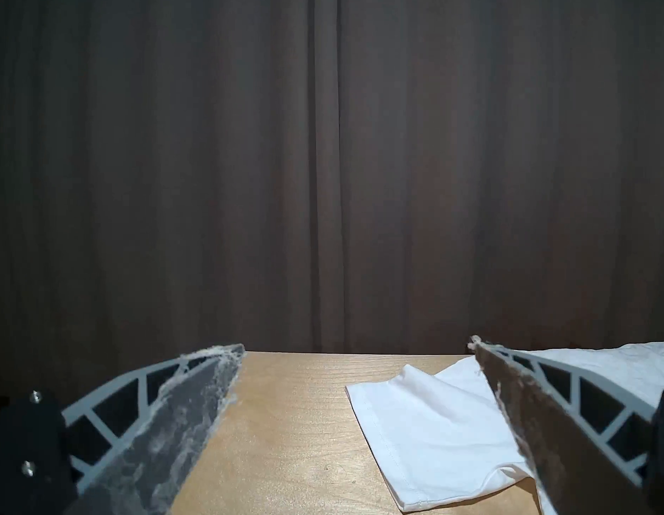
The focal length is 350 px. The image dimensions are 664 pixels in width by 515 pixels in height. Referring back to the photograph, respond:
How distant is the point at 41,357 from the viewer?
116.3cm

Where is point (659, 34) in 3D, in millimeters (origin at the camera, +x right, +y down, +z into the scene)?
(966, -674, 730)

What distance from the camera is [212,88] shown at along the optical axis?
92.6 cm

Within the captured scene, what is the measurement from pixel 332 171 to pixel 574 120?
27.95 inches

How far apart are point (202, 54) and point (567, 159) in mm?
1070

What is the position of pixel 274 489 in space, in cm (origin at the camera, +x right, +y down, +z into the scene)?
(-5.0, 19.1, 27.0)

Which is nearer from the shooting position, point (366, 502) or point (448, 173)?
point (366, 502)

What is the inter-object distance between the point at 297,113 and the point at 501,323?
0.870 meters

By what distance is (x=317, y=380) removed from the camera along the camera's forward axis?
42.2cm

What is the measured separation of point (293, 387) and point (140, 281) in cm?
85.9

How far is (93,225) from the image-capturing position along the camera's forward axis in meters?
1.037

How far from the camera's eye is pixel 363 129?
921 millimetres

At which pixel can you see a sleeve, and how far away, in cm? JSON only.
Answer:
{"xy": [433, 435], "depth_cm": 31.4}

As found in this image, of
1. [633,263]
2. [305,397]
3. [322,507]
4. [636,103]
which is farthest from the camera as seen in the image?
[633,263]

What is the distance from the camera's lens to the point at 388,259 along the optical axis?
0.999m

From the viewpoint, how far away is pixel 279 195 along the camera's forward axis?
982mm

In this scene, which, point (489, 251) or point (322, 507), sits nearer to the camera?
point (322, 507)

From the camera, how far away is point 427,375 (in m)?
0.386
